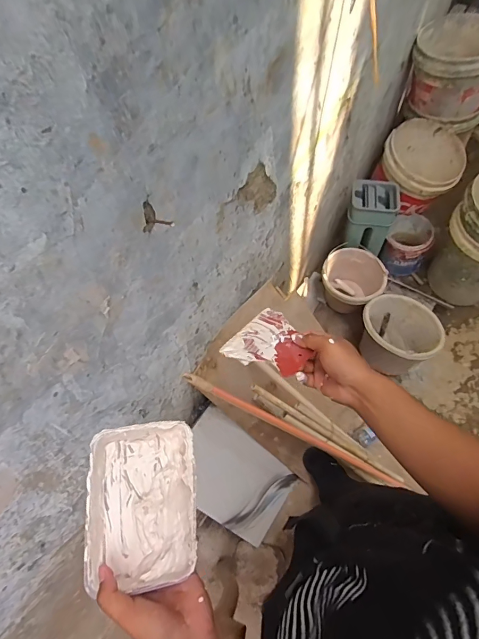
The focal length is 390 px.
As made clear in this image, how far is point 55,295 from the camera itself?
1.580ft

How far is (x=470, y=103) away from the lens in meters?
1.608

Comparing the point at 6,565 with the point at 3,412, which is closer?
the point at 3,412

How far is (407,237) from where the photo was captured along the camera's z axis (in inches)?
73.26

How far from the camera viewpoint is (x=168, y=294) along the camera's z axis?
0.724m

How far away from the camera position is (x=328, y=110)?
1.084m

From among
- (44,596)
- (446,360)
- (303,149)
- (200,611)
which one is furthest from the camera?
(446,360)

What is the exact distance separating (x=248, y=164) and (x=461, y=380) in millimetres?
1305

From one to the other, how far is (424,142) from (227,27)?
4.741 feet

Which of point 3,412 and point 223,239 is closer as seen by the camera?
point 3,412

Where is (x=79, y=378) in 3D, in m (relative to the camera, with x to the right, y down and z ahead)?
(-0.237, 0.088, 0.591)

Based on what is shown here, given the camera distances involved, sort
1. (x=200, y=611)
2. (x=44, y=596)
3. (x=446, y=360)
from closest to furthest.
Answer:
1. (x=200, y=611)
2. (x=44, y=596)
3. (x=446, y=360)

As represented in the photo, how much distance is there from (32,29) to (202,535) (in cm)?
138.4

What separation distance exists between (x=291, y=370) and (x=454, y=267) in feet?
4.405

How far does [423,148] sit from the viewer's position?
1713 mm

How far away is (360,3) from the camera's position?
3.077 ft

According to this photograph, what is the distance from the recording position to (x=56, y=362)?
1.740ft

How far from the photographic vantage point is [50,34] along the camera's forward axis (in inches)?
13.82

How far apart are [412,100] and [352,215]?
0.631 metres

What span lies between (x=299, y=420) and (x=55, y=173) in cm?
93.2

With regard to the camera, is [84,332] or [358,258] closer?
[84,332]

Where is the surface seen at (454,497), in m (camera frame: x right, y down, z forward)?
(0.236, 0.196, 0.411)

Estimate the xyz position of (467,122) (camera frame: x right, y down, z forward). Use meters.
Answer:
(1.010, -0.868, 1.748)
